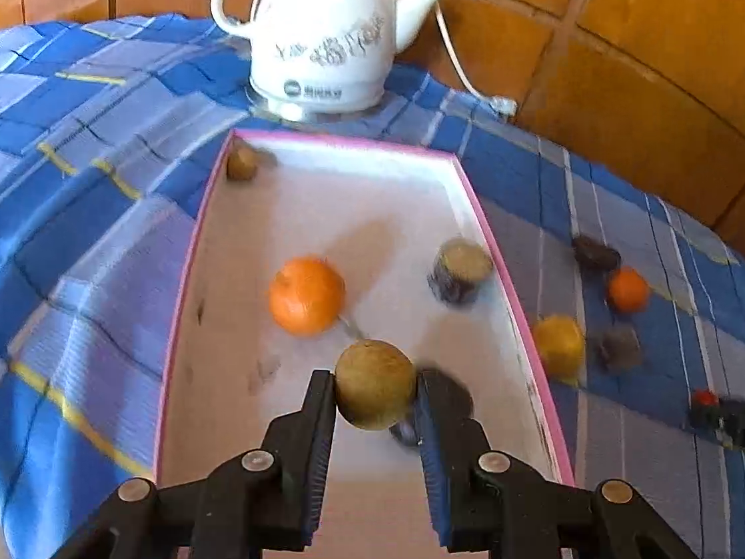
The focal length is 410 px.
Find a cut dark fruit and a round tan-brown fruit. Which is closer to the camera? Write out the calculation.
Cut dark fruit: pixel (460, 269), depth ≈ 25.0 cm
Round tan-brown fruit: pixel (374, 382), depth ≈ 10.9 cm
Compare the depths: 10.9 < 25.0
Closer: round tan-brown fruit
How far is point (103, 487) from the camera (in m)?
0.146
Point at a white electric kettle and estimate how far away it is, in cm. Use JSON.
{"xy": [324, 38], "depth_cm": 32.8}
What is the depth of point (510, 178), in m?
0.403
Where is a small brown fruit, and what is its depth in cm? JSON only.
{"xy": [243, 162], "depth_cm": 28.9}
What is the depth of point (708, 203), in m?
0.490
